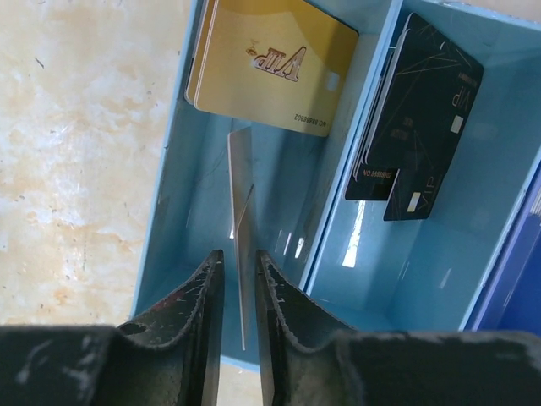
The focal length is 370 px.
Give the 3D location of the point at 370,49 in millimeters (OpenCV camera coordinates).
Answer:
(39, -60, 146)

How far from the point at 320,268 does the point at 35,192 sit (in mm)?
191

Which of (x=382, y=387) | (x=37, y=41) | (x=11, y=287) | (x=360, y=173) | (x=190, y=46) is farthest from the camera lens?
(x=11, y=287)

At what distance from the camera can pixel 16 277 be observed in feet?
0.790

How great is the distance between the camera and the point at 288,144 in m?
0.219

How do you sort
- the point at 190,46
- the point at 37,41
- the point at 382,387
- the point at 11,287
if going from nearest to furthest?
the point at 382,387 → the point at 190,46 → the point at 37,41 → the point at 11,287

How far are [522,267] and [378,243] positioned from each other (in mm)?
94

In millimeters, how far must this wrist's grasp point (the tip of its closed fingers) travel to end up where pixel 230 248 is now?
89

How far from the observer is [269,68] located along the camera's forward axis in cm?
15.7

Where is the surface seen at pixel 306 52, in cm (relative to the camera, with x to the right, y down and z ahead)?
(1.6, -6.8, 16.7)

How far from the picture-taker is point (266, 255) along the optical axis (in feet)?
0.439

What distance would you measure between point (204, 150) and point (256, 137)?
33 millimetres

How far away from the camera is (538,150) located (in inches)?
5.88

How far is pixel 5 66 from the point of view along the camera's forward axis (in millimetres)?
207

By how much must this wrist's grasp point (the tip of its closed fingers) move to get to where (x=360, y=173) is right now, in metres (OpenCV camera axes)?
(0.052, -0.034, 0.017)

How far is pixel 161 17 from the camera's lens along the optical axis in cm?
20.2

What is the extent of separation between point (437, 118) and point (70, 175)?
21.3 cm

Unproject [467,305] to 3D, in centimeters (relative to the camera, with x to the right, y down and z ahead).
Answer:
(9.0, 4.7, 17.1)

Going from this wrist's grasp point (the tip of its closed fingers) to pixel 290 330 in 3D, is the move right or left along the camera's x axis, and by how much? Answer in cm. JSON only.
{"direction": "right", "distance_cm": 1.6}

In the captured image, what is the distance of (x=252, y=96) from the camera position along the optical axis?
0.516 ft

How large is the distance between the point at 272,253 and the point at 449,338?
20.3cm

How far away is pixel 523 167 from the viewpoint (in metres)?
0.155

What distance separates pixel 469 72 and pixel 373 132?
0.075 meters

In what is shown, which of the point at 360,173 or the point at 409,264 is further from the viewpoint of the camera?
the point at 409,264

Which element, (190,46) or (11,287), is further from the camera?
(11,287)

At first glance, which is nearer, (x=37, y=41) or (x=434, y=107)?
(x=434, y=107)

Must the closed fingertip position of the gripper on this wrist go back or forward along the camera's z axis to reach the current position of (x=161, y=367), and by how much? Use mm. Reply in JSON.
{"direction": "back", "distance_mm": 104}
